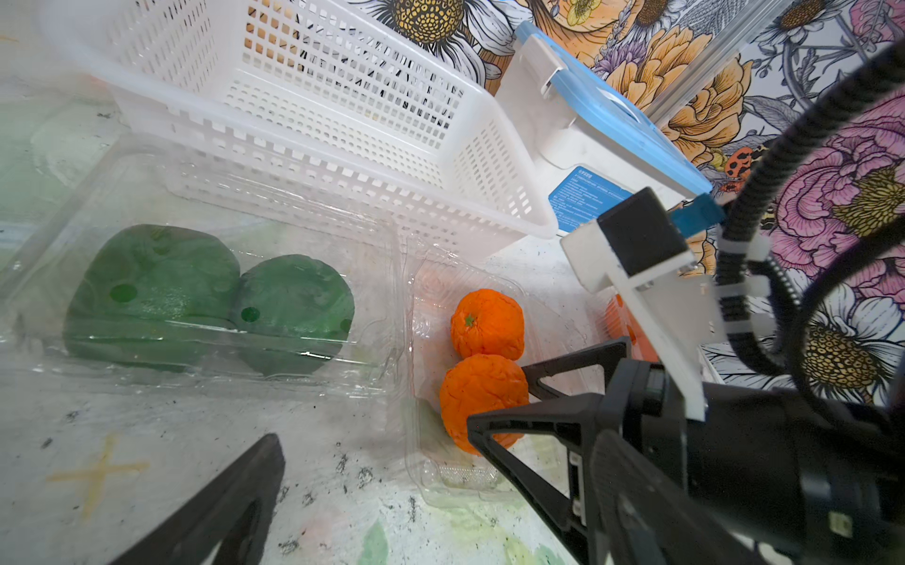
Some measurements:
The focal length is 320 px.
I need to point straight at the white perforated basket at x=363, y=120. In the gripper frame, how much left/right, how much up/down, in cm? Left by 10.2cm / up by 6.8cm
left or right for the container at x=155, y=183 Left
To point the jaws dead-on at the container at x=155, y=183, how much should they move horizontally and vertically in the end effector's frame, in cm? Left by 20.8cm / up by 3.9cm
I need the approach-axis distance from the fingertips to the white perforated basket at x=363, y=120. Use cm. Roughly 38.6cm
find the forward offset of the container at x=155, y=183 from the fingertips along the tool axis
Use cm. Roughly 17.1cm
